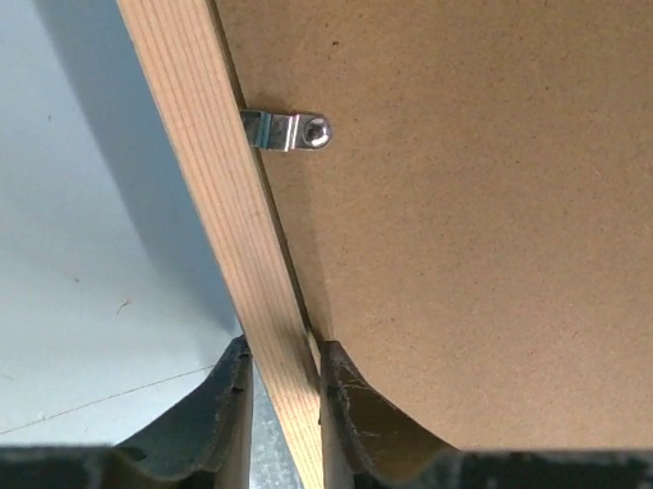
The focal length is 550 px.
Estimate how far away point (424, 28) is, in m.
0.12
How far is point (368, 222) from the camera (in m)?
0.14
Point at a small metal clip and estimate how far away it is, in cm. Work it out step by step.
Position in the image: (298, 130)
Opposite edges: (245, 129), (331, 133)
Apparent size = sqrt((331 - 245)^2 + (133 - 129)^2) = 86 px
Real size: about 2.0 cm
Depth = focal length * real size / apparent size = 550 * 2.0 / 86 = 12.8 cm
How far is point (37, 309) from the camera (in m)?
0.14
